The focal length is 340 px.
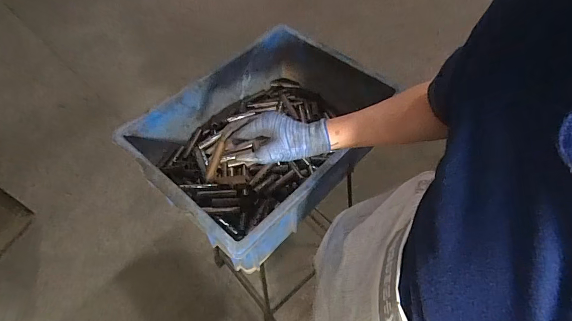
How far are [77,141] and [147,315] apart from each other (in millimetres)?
969

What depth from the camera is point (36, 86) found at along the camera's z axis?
2051 millimetres

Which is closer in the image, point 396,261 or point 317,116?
point 396,261

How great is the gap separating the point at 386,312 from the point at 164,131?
581mm

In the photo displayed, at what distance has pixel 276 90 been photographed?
91.1cm

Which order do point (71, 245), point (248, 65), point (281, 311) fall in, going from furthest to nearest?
point (71, 245) > point (281, 311) > point (248, 65)

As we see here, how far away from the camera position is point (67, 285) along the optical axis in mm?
1341

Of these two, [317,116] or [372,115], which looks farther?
[317,116]

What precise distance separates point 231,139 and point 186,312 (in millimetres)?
1040

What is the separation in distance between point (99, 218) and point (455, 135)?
156.7 centimetres

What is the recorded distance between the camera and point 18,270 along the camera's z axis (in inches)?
57.10

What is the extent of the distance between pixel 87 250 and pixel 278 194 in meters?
1.109

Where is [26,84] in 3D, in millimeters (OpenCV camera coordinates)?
(-1551, -457, 2028)

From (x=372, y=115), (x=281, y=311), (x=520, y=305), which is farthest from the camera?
(x=281, y=311)

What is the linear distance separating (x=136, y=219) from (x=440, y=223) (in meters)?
1.501

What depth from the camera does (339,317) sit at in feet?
1.342

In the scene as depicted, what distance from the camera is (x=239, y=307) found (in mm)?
1297

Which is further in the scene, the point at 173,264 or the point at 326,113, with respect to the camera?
the point at 173,264

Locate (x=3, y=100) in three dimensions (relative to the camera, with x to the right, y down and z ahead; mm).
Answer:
(-1594, -340, 1918)

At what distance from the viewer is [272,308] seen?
1281 millimetres

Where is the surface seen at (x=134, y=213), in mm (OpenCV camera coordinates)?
(-674, 237, 1508)

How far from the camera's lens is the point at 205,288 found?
1.345m

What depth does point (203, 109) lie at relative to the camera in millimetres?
776
